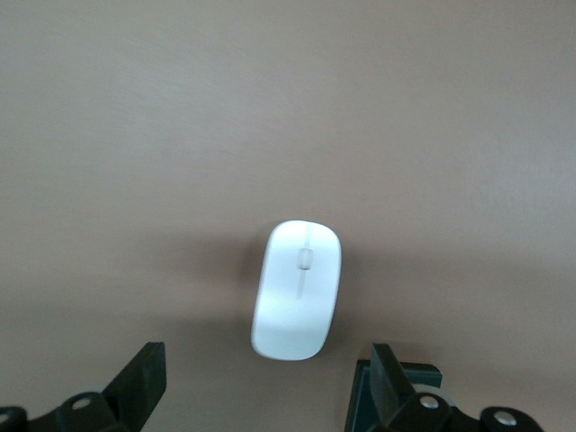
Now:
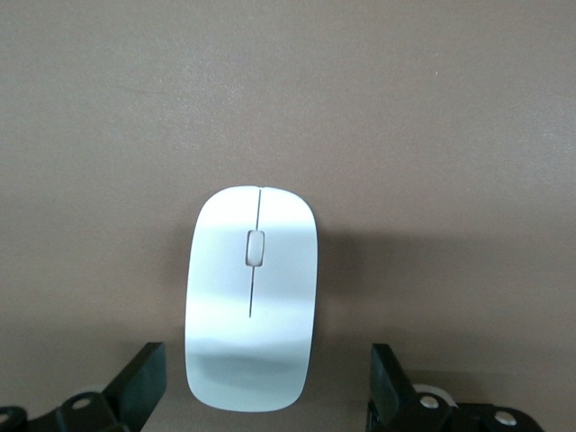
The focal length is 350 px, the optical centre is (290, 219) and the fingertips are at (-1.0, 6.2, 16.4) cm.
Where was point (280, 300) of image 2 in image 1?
[316, 291]
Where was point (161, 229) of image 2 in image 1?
[242, 243]
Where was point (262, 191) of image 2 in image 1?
[308, 224]
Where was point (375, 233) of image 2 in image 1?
[371, 254]
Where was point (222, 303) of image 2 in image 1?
[282, 291]
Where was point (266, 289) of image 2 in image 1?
[310, 284]
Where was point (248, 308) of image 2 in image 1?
[297, 294]
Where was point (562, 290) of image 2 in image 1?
[478, 296]
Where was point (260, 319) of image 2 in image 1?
[303, 302]
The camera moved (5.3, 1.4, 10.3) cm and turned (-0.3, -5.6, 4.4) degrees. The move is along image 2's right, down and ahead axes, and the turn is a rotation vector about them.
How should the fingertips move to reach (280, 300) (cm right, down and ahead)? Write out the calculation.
Match in image 1: (316, 291)
Lens distortion: small
With the camera's turn undone = (316, 291) rotated by (0.3, 5.6, -4.4) degrees = (356, 286)
Shift in x = 356 - 280 = 76 px
Pixels from centre = 356 - 290 = 66 px
Depth = (focal length · move right - pixels from centre · move ahead) / shift = (350 · 5.3 - 66 · 10.3) / 76 = (1855 - 679.8) / 76 = 1175.2 / 76 = 15.5 cm
Right of the camera = (x - centre x) · depth / focal length = (280 - 290) · 15.5 / 350 = -0.4 cm
Down from the camera = (y - centre y) · depth / focal length = (300 - 219) · 15.5 / 350 = 3.6 cm
From the fingertips = (right, down, depth) - fingertips = (-0.4, 3.6, 15.5) - (-1.0, 6.2, 16.4) = (0.6, -2.6, -0.9) cm
If I closed now, would that point be between the fingertips? no
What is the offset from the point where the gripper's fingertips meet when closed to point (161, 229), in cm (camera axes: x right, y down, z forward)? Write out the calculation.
Match in image 1: (242, 243)
Lens distortion: small
With the camera's turn undone = (242, 243) rotated by (0.3, 5.6, -4.4) degrees = (278, 243)
Shift in x = 278 - 161 = 117 px
Pixels from centre = 278 - 290 = -12 px
Depth = (focal length · move right - pixels from centre · move ahead) / shift = (350 · 5.3 - (-12) · 10.3) / 117 = (1855 - (-123.6)) / 117 = 1978.6 / 117 = 16.9 cm
Right of the camera = (x - centre x) · depth / focal length = (161 - 290) · 16.9 / 350 = -6.2 cm
Down from the camera = (y - centre y) · depth / focal length = (229 - 219) · 16.9 / 350 = 0.5 cm
From the fingertips = (right, down, depth) - fingertips = (-6.2, 0.5, 16.9) - (-1.0, 6.2, 16.4) = (-5.2, -5.7, 0.5) cm
If I closed now, would that point be between the fingertips? no
